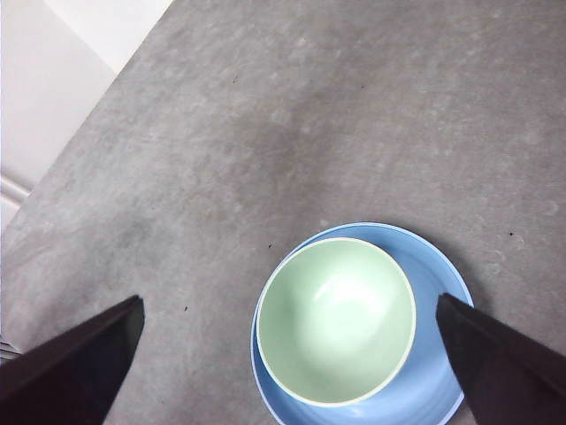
Prompt: To line the hand up with the green bowl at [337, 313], how far left or right, and how far up or down?
Response: Right by 4.4 centimeters / down by 15.6 centimeters

Prompt: How far do I need to slide sideways to line up with the blue plate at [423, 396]?
Response: Right by 10.4 centimeters

Prompt: would 9 centimeters of forward travel leave the gripper short of the green bowl
Response: Yes

Prompt: Would the blue plate remain out ahead of the end effector after it moves 20 centimeters forward?
Response: No

Prompt: As viewed from the wrist camera, by how much is the blue plate above or below the gripper's line?
Response: Down by 17.8 centimeters

